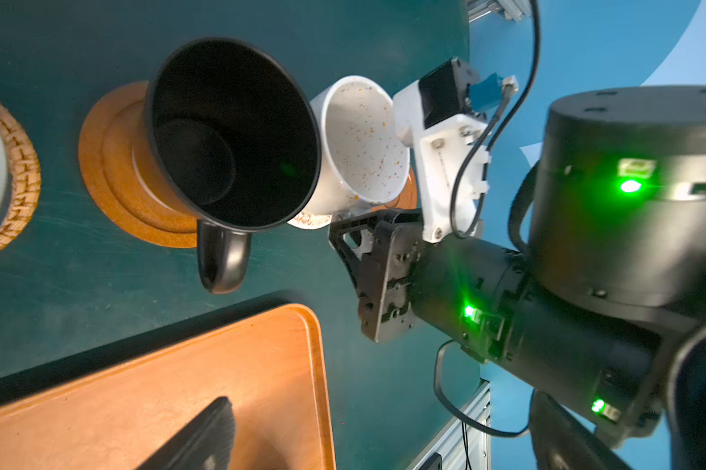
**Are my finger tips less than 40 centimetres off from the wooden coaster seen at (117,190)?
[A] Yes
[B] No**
A

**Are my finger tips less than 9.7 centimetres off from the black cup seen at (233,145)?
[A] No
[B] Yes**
A

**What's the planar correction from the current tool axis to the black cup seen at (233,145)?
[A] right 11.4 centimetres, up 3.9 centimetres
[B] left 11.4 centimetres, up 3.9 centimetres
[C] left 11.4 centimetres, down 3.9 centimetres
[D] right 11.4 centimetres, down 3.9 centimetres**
B

